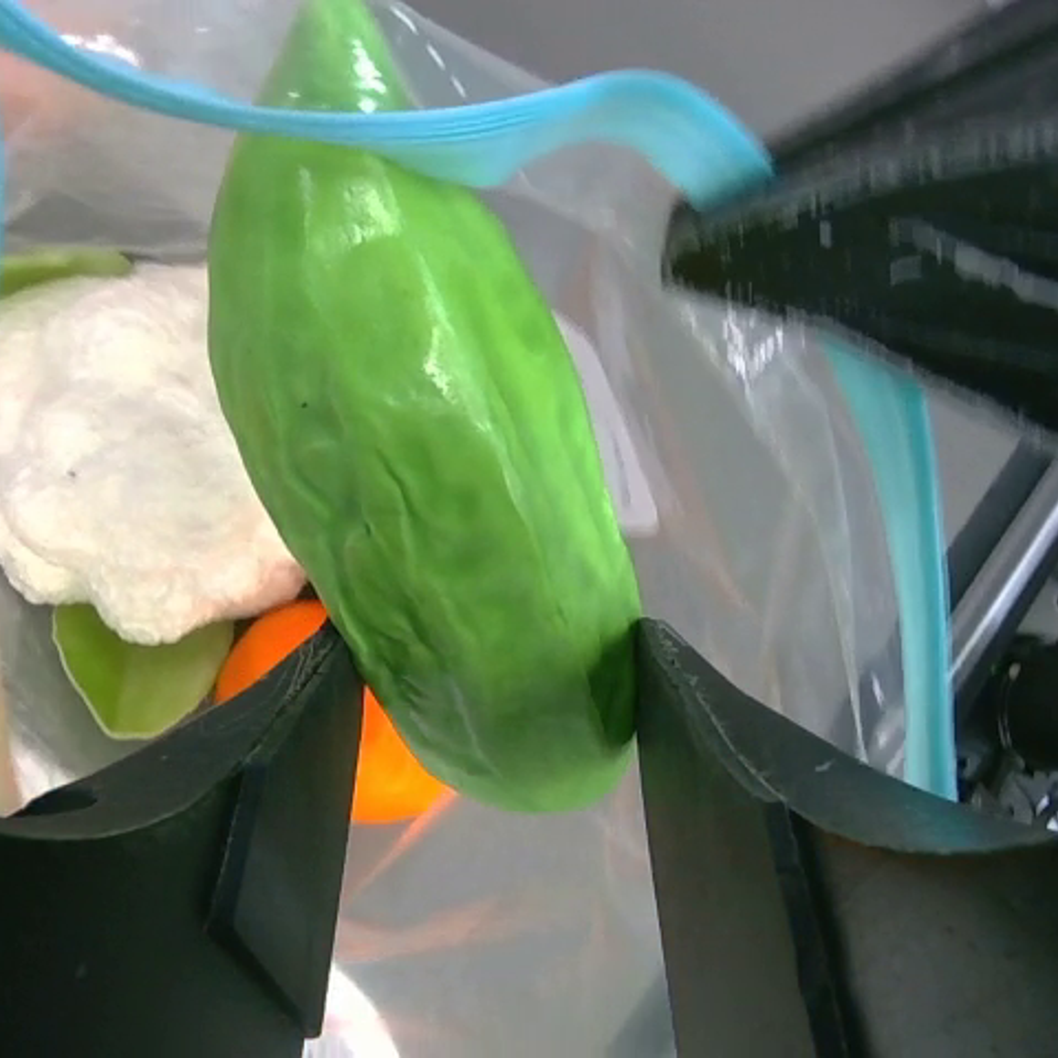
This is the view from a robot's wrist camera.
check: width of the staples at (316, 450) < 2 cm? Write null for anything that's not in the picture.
null
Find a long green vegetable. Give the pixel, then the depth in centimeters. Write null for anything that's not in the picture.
(415, 444), 10.5 cm
